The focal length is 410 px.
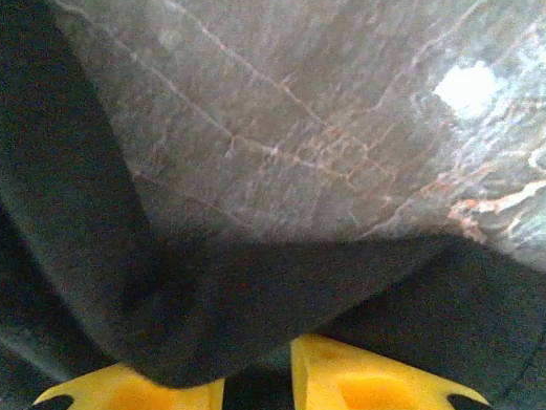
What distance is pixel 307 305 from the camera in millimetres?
72

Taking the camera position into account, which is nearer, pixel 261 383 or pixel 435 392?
pixel 435 392

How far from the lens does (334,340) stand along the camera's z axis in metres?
0.084

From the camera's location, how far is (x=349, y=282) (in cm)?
7.2

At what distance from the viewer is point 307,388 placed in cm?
6.8

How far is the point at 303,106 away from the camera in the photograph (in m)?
0.061

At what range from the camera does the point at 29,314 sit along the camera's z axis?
2.98 inches

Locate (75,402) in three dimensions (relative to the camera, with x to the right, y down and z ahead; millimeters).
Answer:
(-30, 30, 61)

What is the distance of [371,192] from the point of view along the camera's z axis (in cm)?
6.9

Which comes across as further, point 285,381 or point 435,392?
point 285,381

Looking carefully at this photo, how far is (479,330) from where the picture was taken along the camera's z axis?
2.93 inches

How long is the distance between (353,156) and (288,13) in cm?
2.4

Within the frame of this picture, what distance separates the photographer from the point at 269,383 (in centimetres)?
9.2

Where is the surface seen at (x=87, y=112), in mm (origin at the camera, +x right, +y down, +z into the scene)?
(-29, -14, 61)

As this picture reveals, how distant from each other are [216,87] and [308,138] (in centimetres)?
1.6

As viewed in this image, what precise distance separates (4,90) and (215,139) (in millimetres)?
31

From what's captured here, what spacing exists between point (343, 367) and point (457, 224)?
3.2 cm

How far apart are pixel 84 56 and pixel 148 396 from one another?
55 mm

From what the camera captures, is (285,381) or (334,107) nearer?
(334,107)

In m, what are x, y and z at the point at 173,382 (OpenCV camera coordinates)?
(-0.017, 0.029, 0.068)
